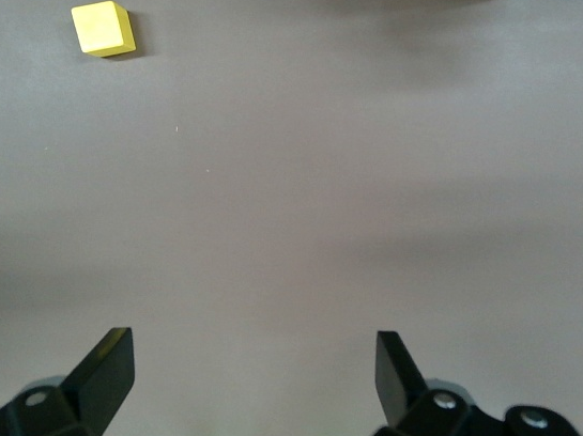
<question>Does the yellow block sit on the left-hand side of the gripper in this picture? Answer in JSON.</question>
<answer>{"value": true}</answer>
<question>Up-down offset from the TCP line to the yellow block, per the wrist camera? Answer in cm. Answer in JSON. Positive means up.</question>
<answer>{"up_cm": 21.2}</answer>
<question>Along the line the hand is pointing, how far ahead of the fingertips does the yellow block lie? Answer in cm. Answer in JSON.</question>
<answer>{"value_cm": 32.6}</answer>
